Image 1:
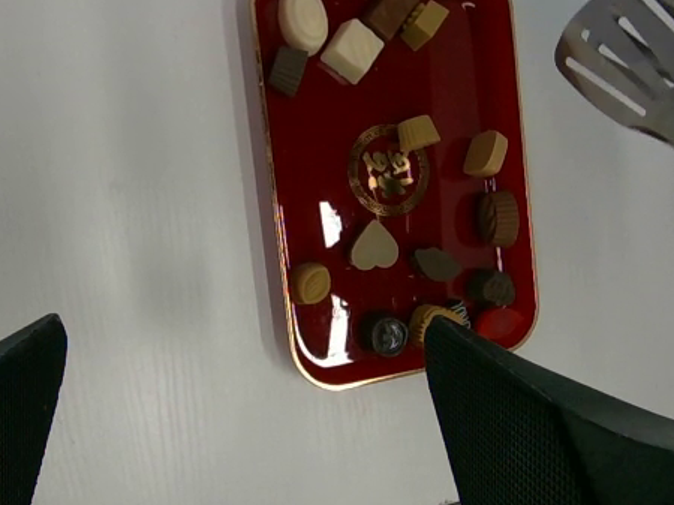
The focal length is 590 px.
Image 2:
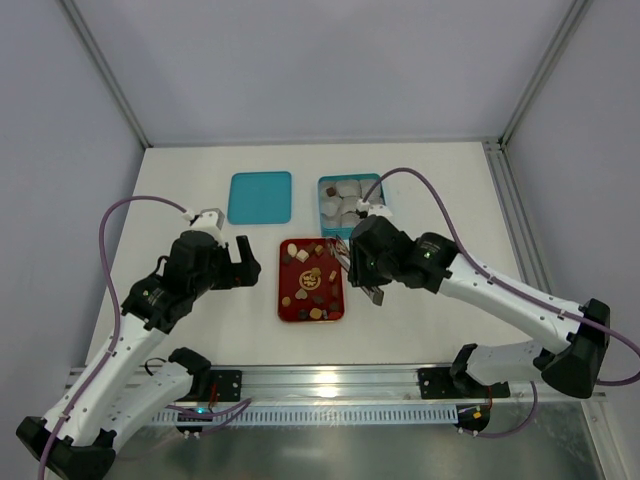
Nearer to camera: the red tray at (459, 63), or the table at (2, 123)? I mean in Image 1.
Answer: table
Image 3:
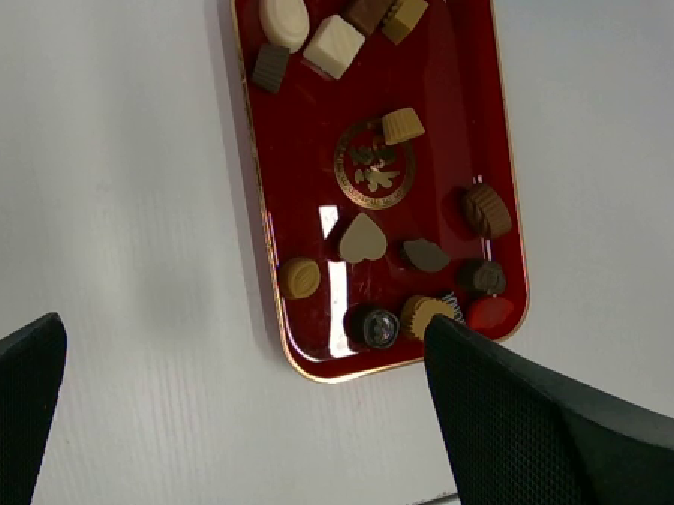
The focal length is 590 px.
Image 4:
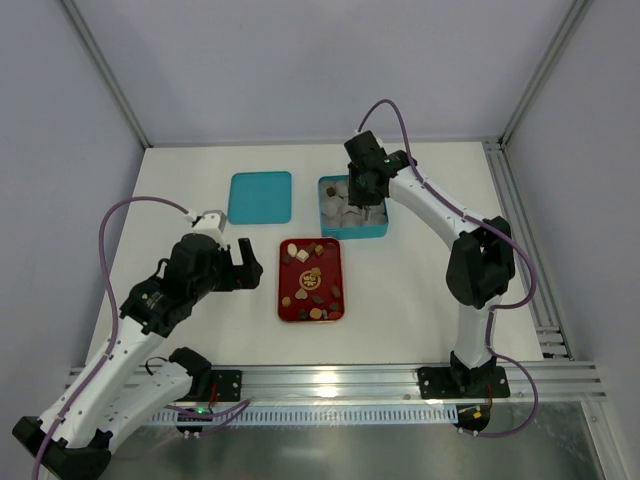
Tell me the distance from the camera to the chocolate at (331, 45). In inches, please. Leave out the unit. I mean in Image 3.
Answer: 13.0
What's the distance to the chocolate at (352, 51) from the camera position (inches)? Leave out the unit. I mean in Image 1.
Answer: 12.8
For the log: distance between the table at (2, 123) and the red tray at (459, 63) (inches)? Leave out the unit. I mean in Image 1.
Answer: 10.5
